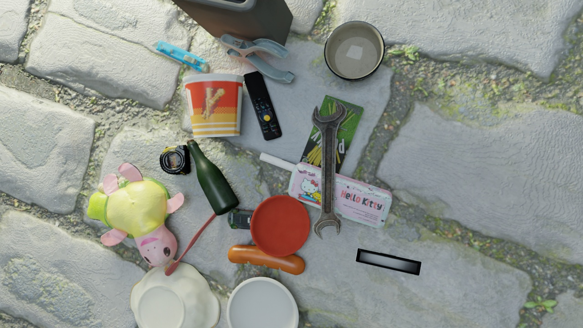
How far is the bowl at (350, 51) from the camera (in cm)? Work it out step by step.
Edge pixels: (323, 51), (384, 51)
Real span across the view ≈ 12.1 cm
Apparent span = 384 − 323 = 61 px
Focal length ≈ 420 px
Depth = focal length × real span / apparent span = 420 × 12.1 / 61 = 83.3 cm
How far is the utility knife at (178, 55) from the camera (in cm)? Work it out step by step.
Edge pixels: (153, 44), (209, 71)
Real span across the view ≈ 13.9 cm
Apparent span = √((209 − 153)² + (71 − 44)²) = 62 px
Depth = focal length × real span / apparent span = 420 × 13.9 / 62 = 94.2 cm
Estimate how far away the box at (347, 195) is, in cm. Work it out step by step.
Edge pixels: (290, 178), (388, 212)
Real span across the view ≈ 20.2 cm
Apparent span = √((388 − 290)² + (212 − 178)²) = 104 px
Depth = focal length × real span / apparent span = 420 × 20.2 / 104 = 81.6 cm
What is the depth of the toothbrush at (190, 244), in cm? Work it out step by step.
Edge pixels: (216, 215), (165, 275)
Real span across the view ≈ 16.8 cm
Apparent span = √((216 − 165)² + (275 − 215)²) = 79 px
Depth = focal length × real span / apparent span = 420 × 16.8 / 79 = 89.3 cm
